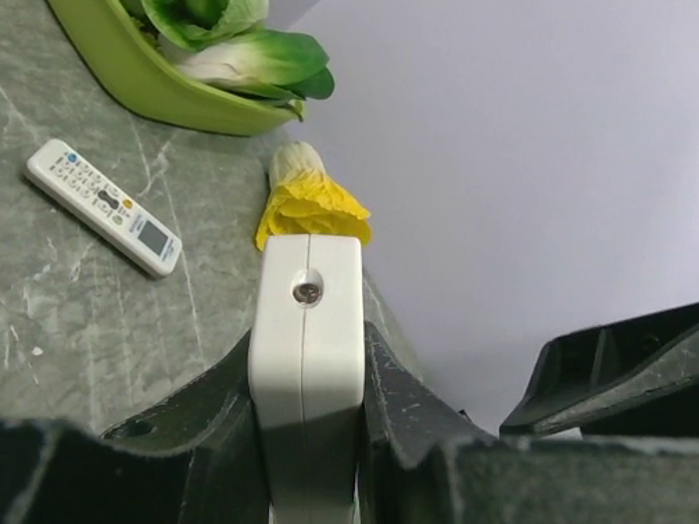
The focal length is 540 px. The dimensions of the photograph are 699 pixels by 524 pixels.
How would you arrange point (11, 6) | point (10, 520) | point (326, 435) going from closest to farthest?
point (10, 520), point (326, 435), point (11, 6)

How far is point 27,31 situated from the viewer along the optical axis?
49.2 cm

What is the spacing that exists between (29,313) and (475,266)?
25.35 inches

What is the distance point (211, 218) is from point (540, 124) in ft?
1.668

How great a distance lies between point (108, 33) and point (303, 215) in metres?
0.268

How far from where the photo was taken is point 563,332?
2.630ft

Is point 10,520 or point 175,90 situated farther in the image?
point 175,90

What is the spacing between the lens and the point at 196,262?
1.678 ft

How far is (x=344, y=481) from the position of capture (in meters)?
0.115

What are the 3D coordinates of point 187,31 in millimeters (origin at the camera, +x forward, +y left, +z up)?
(500, 150, 214)

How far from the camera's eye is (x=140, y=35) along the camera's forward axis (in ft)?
1.614

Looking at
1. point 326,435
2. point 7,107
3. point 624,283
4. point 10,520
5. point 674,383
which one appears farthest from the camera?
point 624,283

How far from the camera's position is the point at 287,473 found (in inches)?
4.41

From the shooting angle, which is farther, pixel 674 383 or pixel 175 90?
pixel 175 90

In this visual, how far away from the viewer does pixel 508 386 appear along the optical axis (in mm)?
835

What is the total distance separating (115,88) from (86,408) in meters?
0.338

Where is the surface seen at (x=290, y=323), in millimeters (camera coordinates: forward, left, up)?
(91, 10, -10)

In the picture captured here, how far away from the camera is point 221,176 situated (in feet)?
2.124

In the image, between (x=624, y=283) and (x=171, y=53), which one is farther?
(x=624, y=283)

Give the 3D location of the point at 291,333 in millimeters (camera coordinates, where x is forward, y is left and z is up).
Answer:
(89, 9, -12)

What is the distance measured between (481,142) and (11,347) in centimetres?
69.6

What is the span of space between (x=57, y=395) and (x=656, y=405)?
1.044 feet

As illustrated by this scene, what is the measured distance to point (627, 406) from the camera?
6.81 inches
